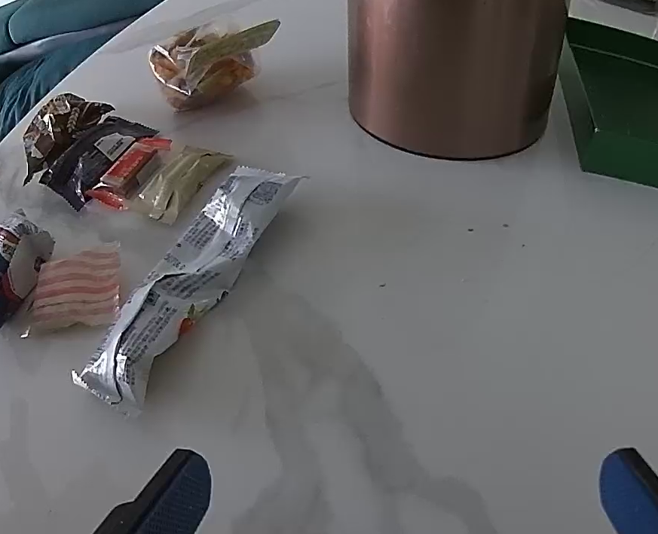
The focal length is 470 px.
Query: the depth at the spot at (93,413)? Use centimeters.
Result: 19.8
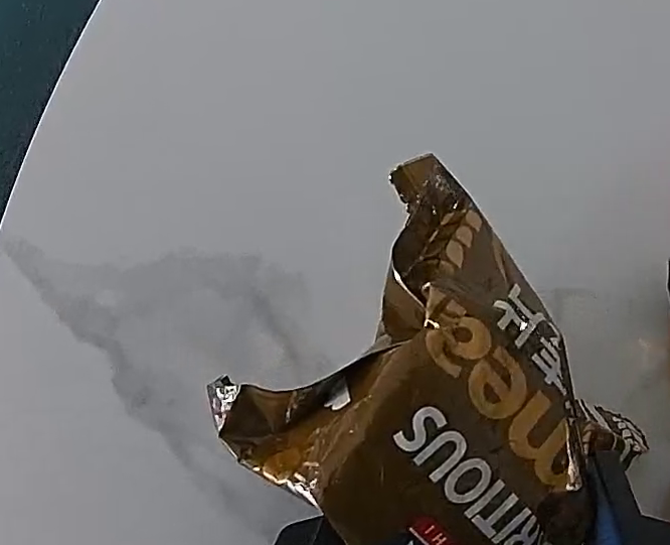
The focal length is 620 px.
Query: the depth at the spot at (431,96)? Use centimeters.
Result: 17.4
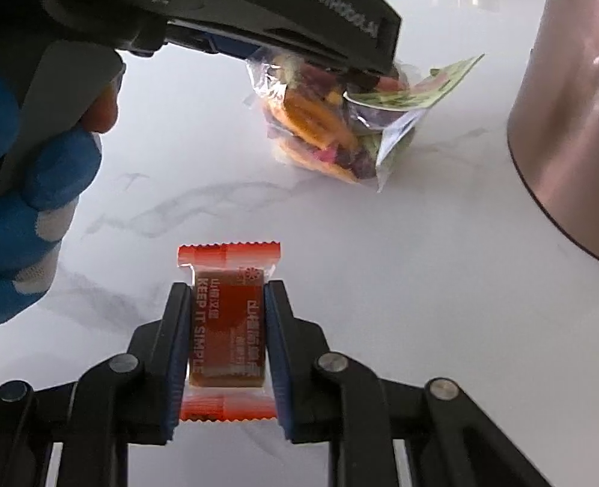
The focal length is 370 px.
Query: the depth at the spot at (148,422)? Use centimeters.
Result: 6.3
